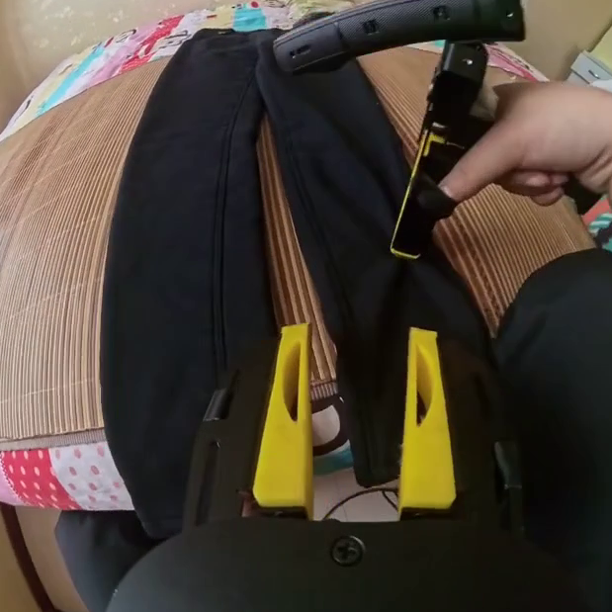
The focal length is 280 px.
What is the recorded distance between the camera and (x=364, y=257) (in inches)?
10.16

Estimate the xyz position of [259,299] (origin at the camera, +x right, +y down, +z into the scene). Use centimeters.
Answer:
(-4.0, -0.6, 23.8)

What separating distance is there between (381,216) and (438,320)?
0.416 ft

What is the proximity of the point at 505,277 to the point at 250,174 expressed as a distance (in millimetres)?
310

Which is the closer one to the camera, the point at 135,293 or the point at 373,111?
the point at 135,293

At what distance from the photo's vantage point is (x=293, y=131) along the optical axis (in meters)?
0.340

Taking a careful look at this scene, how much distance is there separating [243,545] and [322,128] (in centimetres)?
41.9

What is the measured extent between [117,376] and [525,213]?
51.6cm

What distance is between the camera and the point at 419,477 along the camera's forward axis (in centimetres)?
5.8

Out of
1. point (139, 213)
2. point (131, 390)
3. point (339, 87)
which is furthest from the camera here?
point (339, 87)

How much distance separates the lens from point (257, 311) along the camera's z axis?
0.233m

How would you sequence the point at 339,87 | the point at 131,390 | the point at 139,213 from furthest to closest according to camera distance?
the point at 339,87 → the point at 139,213 → the point at 131,390

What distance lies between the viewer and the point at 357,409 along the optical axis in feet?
0.652

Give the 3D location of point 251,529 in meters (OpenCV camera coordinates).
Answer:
(-0.014, 0.046, 0.047)

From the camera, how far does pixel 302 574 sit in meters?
0.038

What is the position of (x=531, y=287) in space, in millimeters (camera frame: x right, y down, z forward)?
(201, -22, 199)

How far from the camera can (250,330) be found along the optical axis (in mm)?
226

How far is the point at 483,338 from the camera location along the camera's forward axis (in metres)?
0.225

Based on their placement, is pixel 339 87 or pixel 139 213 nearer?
pixel 139 213

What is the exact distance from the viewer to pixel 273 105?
1.201 feet

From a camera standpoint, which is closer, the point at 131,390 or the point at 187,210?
the point at 131,390

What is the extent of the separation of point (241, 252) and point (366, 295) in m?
0.119

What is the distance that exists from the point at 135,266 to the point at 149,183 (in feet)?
0.381
